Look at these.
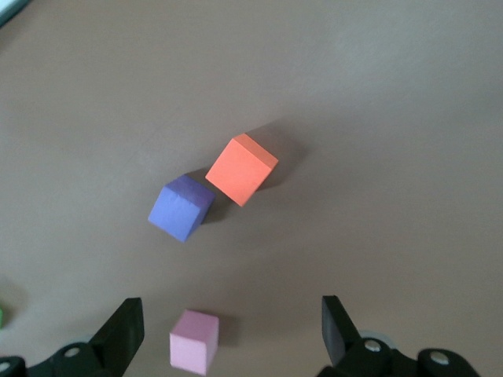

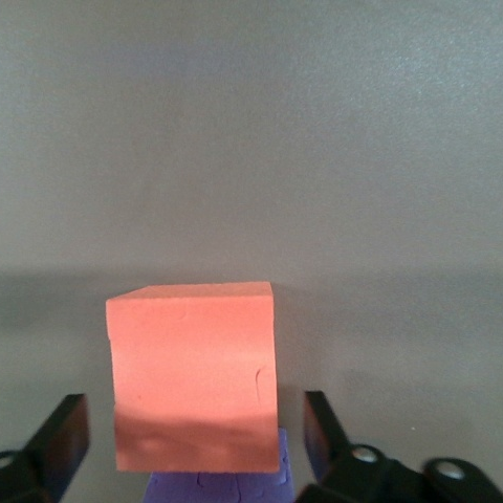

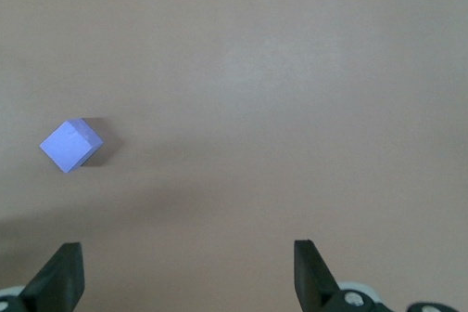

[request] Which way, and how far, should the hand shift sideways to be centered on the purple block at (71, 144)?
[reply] Left: 20.2 centimeters
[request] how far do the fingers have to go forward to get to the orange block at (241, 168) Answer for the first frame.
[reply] 21.1 centimeters
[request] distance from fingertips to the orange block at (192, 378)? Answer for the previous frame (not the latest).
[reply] 2.9 centimeters
